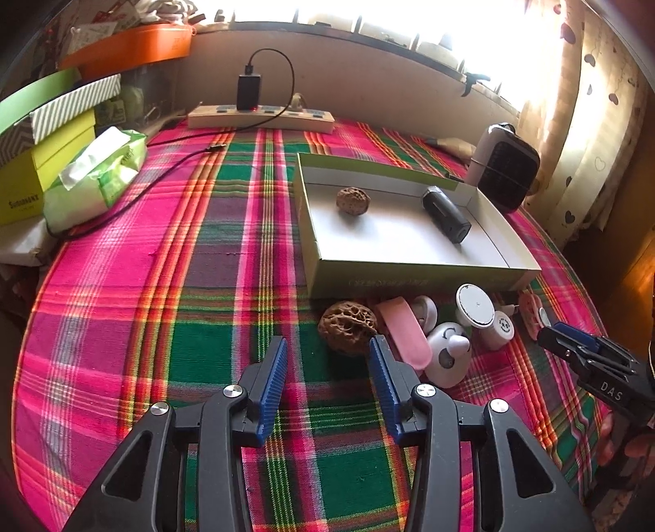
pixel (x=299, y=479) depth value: 9 cm
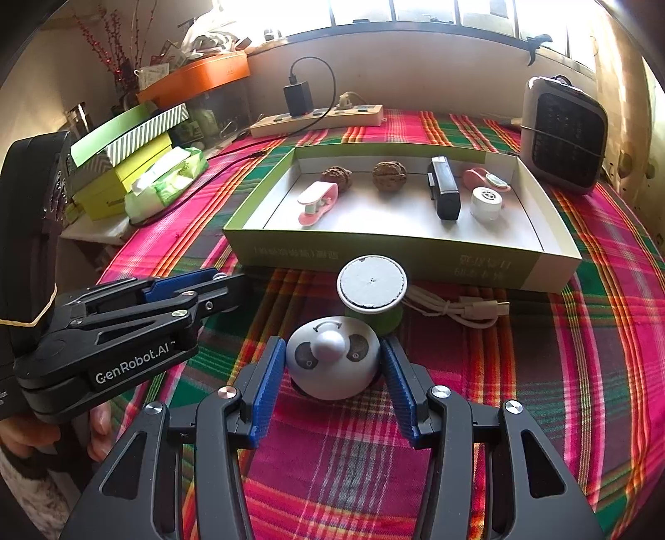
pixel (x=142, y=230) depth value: 28 cm
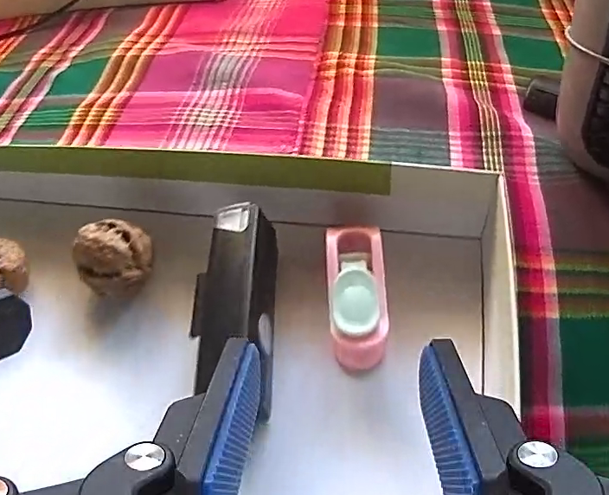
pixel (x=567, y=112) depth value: 19 cm
